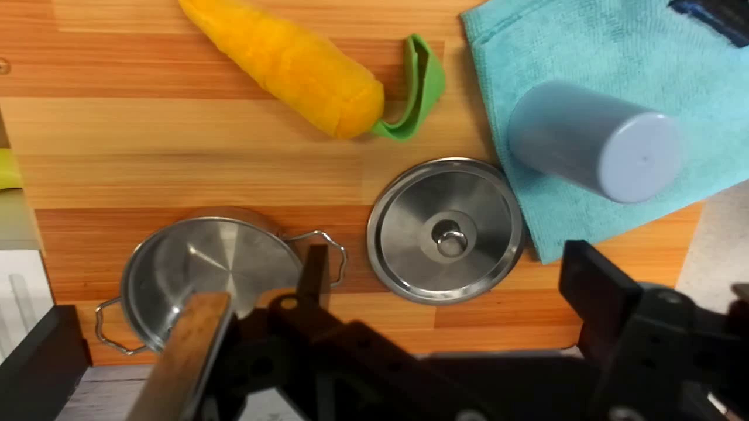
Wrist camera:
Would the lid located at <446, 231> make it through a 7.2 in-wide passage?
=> yes
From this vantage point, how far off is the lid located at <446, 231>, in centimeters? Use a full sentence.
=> The estimated depth of the lid located at <446, 231> from the camera is 25.5 cm.
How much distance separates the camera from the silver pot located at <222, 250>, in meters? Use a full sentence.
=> The camera sees the silver pot located at <222, 250> at a depth of 0.250 m.
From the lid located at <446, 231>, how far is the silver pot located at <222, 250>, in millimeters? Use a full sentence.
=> The silver pot located at <222, 250> lies at a distance from the lid located at <446, 231> of about 131 mm.
